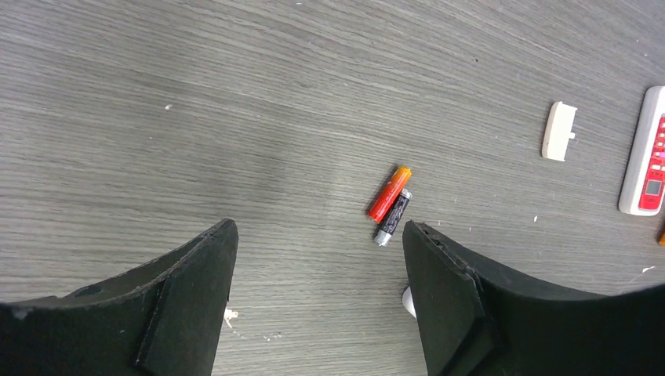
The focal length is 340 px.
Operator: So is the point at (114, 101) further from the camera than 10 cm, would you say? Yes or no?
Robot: Yes
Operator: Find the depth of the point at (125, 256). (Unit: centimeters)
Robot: 18.1 cm
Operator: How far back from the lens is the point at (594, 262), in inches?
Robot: 14.3 in
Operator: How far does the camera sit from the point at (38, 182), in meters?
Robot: 0.161 m
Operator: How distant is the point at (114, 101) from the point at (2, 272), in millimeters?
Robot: 98 mm
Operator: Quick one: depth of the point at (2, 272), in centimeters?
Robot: 16.1 cm
